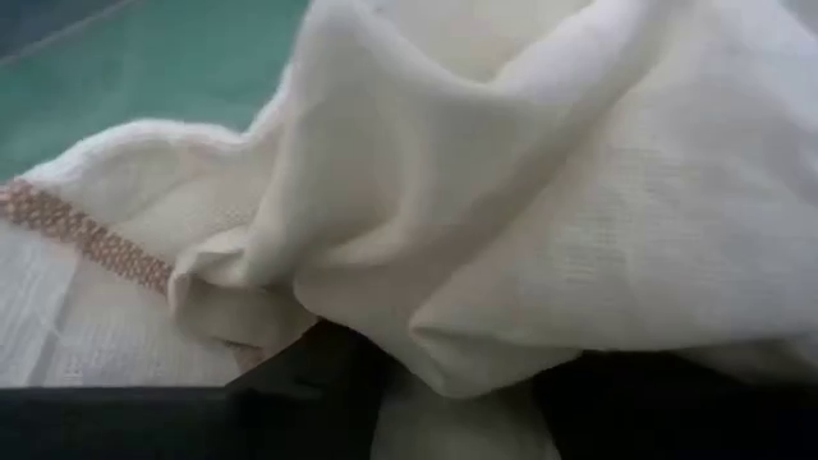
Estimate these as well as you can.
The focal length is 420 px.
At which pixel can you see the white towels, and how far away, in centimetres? (513,192), 6.1 centimetres
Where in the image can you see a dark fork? I can't spot any dark fork.
